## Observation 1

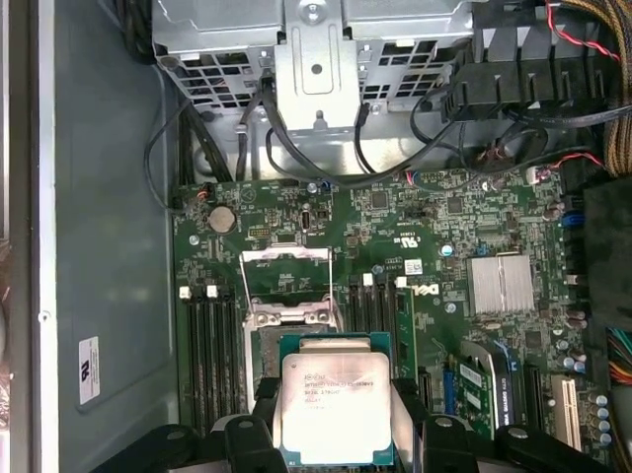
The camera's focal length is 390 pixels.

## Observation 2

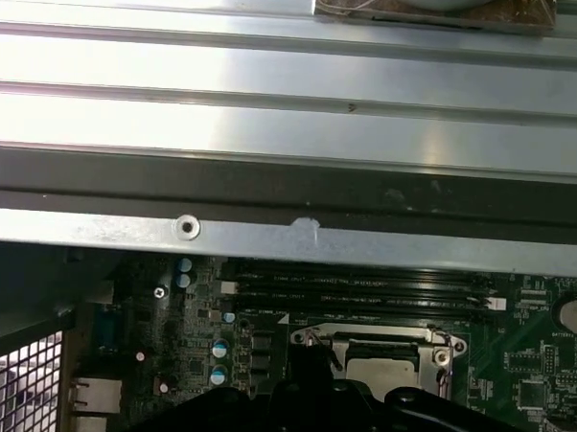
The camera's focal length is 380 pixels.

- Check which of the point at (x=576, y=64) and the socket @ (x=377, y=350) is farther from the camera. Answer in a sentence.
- The point at (x=576, y=64) sits farther back.
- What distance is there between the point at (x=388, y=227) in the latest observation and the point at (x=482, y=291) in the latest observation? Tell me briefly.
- 17.1 cm
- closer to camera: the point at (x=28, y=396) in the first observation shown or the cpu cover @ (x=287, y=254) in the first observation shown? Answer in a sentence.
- The point at (x=28, y=396) in the first observation shown sits closer.
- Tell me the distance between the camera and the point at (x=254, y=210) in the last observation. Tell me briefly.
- Looks like 7.4 cm.
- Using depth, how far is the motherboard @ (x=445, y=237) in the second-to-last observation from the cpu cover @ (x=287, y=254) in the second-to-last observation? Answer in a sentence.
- My estimate is 12.2 cm.
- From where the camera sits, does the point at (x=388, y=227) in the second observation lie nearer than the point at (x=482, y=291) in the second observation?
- Yes
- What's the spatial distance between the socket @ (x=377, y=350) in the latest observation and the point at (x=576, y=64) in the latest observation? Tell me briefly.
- Around 23.7 cm.
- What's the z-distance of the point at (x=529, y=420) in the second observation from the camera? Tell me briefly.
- Depth: 22.3 cm.
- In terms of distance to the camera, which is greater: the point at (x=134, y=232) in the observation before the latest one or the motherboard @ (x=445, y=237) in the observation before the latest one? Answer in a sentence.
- The motherboard @ (x=445, y=237) in the observation before the latest one lies farther out.
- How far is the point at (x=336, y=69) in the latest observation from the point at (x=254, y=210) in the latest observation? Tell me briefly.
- Just about 20.8 cm.
